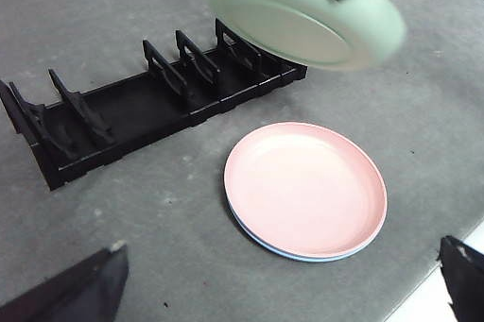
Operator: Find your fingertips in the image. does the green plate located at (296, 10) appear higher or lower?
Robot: higher
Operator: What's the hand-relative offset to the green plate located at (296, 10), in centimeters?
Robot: right by 1cm, up by 5cm, forward by 28cm
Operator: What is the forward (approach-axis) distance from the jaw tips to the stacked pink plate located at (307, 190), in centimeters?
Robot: 39cm
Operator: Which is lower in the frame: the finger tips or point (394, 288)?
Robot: point (394, 288)
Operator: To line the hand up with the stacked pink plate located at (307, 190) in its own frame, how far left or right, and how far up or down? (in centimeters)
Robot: right by 3cm, down by 17cm
